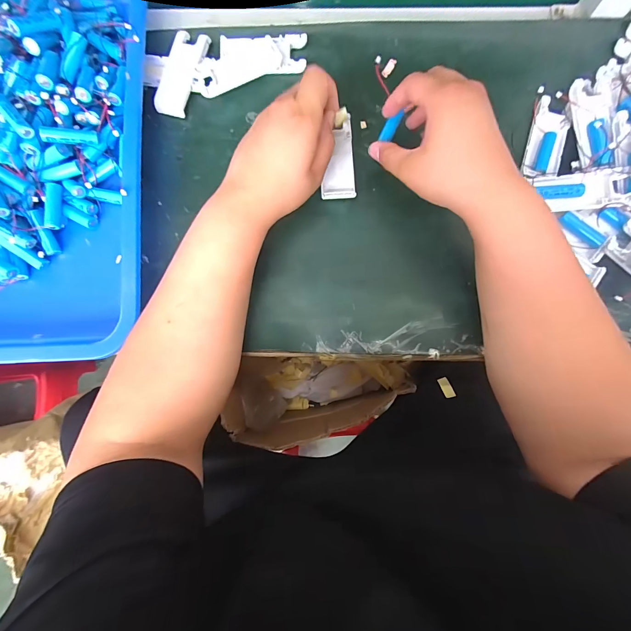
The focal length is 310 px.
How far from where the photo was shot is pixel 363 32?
1.276 feet

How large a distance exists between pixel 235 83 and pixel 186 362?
1.090 ft

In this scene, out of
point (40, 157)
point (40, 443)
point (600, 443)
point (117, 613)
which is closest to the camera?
point (117, 613)

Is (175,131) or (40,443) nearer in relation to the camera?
(175,131)

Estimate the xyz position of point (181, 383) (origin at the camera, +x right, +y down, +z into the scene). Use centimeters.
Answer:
(-11.9, 6.0, 27.6)

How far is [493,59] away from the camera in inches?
14.38

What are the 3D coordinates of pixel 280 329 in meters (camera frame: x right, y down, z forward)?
(-0.038, 0.016, 0.343)

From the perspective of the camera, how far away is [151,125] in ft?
1.234

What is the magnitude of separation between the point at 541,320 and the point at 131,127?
1.450 feet

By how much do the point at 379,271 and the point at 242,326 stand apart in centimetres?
16.2

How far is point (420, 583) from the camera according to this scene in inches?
8.12

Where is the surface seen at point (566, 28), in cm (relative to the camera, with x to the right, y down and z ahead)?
(29.9, -34.1, 37.1)

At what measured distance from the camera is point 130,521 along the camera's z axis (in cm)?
22.2

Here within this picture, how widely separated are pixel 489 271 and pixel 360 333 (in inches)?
5.38

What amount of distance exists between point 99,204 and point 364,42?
375 mm

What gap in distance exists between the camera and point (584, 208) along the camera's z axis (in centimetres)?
33.7

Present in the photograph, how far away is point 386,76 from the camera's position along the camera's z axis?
0.384 m

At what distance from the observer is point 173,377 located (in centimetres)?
27.4

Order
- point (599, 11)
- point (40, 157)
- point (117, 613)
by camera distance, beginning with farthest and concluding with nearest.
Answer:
point (599, 11), point (40, 157), point (117, 613)

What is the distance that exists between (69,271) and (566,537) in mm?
532

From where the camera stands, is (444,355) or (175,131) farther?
(175,131)

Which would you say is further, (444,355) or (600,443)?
(444,355)

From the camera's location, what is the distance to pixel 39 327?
1.154 feet
